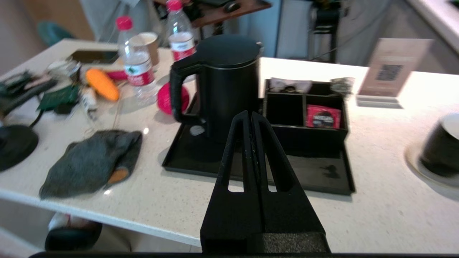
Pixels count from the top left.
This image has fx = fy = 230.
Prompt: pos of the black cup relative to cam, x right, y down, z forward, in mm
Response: (374, 45, 413)

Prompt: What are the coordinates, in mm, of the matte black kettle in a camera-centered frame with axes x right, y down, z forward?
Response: (-10, -115, 380)

